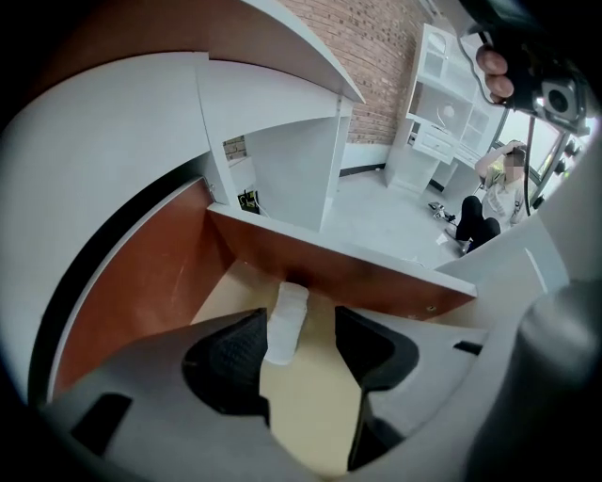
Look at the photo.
- What depth would a depth sensor at the camera report for the spot at column 379, row 256? Use inches.
- 4.0 in, roughly.
- At what distance from the camera does the spot at column 344, row 205 appear? Use inches.
- I'd say 45.7 in.
- If you measured from the camera, how much farther would the spot at column 358, row 213 be than the spot at column 296, row 120? Use inches.
- About 35.3 in.
- From where this photo was taken, how far away is the spot at column 180, row 322? Use inches.
- 5.0 in or so.
- From where this photo was taken, how far away is the spot at column 300, row 347? Use inches.
- 5.5 in or so.
- How far from the camera would you say the spot at column 245, row 281 is? Use inches.
- It's 7.5 in away.
- For the log: distance between the spot at column 358, row 213 and the spot at column 296, row 120? Use inches.
- Estimated: 39.8 in.
